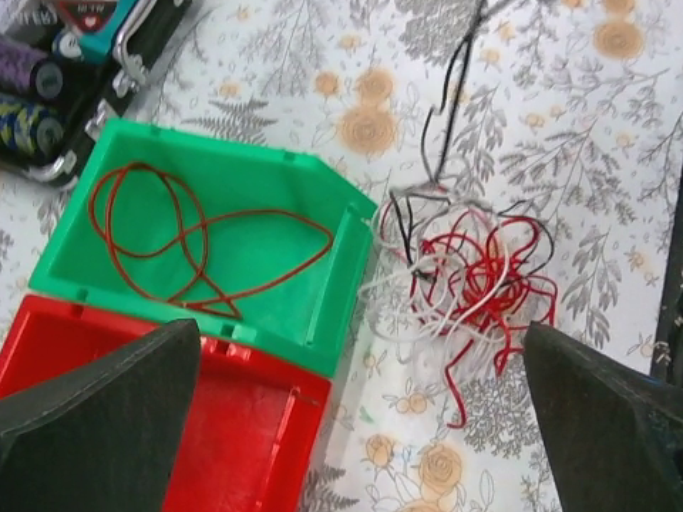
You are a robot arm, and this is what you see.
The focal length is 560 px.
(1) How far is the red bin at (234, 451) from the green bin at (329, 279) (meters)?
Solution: 0.127
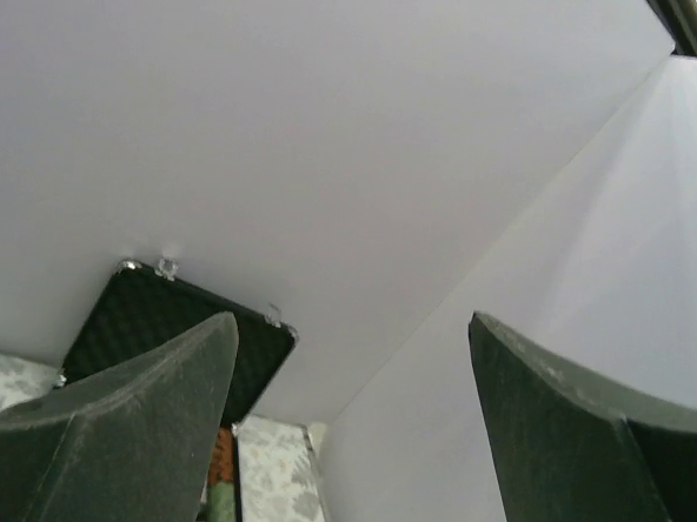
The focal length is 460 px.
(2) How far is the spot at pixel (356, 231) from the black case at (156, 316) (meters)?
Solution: 0.334
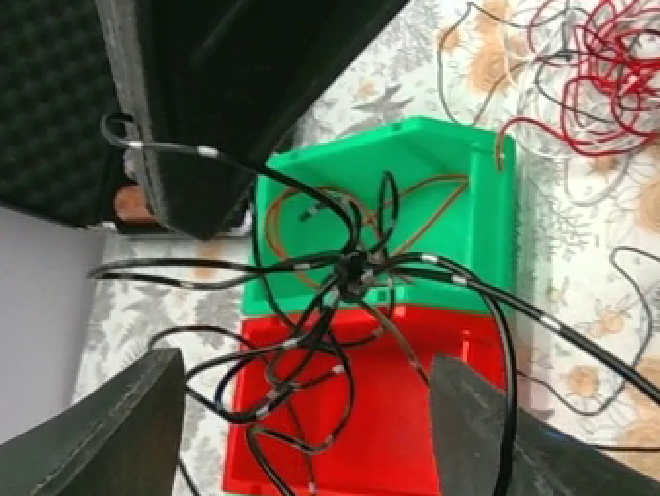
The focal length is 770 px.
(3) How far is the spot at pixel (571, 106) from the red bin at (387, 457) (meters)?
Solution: 0.265
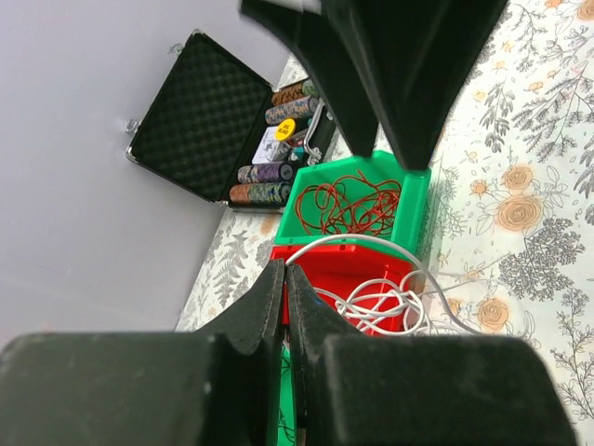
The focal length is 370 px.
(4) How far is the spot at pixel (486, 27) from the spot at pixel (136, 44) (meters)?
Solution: 0.722
